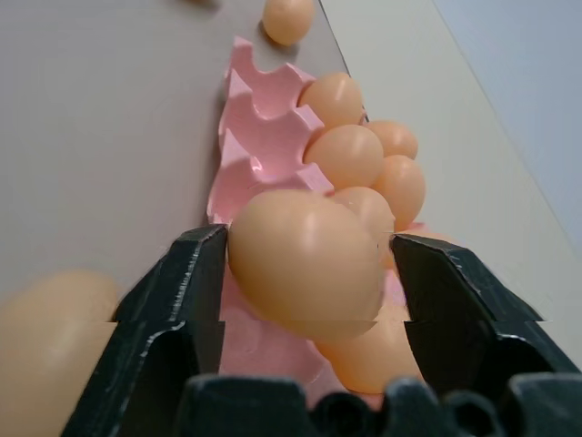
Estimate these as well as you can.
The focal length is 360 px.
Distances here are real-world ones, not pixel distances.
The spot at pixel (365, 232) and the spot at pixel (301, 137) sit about 115 mm from each other.
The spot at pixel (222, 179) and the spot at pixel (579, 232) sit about 546 mm from each other.
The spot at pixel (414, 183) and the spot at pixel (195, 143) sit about 131 mm from each other.
